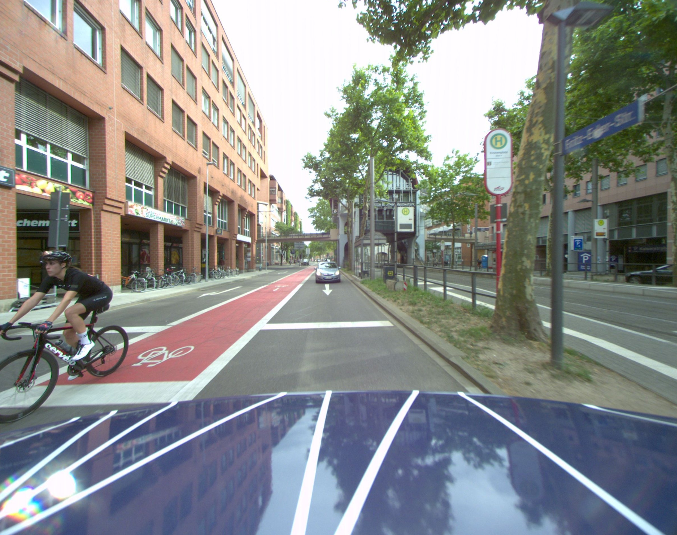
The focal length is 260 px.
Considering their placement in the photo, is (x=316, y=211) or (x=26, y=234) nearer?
(x=26, y=234)

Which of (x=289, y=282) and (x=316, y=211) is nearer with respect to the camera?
(x=289, y=282)

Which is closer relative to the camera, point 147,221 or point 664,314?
point 664,314

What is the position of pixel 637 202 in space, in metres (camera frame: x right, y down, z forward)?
(26.17, -5.65, 23.49)

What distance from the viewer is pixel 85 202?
988 centimetres

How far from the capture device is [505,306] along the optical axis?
4.45 m

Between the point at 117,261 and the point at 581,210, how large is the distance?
40.3 m

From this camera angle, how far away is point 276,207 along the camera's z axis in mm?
67111

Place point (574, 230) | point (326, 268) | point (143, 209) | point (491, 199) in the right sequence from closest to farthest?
point (491, 199) → point (143, 209) → point (326, 268) → point (574, 230)

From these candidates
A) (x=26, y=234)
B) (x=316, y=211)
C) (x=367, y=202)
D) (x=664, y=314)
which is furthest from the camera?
(x=316, y=211)

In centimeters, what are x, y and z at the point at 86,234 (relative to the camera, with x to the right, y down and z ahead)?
(-1030, -133, 1007)

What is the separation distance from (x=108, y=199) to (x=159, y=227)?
161 inches

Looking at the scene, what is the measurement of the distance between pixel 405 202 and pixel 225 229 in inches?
1009

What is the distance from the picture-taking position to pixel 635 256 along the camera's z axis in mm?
27212

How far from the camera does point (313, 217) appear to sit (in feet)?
202

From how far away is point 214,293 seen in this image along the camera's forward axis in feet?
45.0

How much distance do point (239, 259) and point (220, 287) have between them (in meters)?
13.5

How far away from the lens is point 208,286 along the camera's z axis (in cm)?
1623

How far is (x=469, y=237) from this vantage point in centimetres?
4651

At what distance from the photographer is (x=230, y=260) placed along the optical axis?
25.1 metres

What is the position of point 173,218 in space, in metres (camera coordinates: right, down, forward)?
(-10.24, -3.03, 15.47)

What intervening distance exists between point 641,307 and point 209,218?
25.1 m

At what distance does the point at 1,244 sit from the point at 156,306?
14.4 ft
